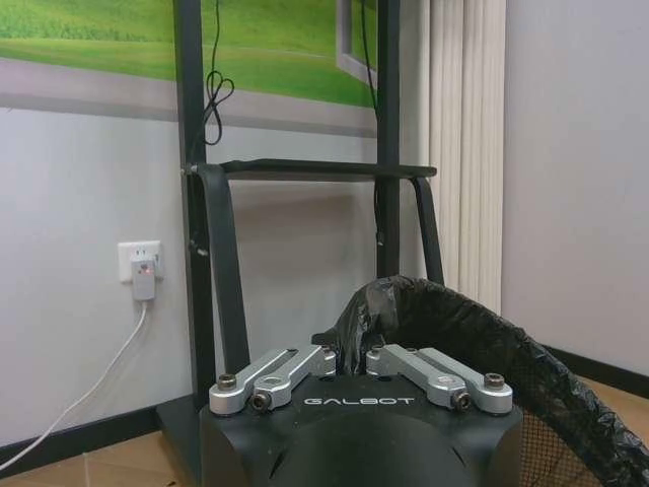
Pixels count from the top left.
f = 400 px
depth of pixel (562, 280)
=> It's about 1206 mm away.
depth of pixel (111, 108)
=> It's about 804 mm away.
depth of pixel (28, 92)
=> It's about 731 mm away.
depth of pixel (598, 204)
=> It's about 1107 mm away.
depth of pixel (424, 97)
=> It's about 1084 mm away.
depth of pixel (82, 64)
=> It's about 770 mm away.
